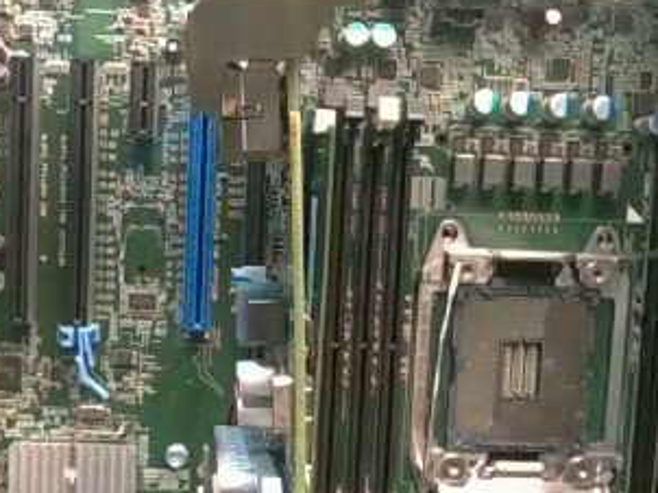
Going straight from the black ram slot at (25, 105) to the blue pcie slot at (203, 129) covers 61 mm.
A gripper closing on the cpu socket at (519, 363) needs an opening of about 52 mm.
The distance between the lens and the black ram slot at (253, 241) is 298 mm.
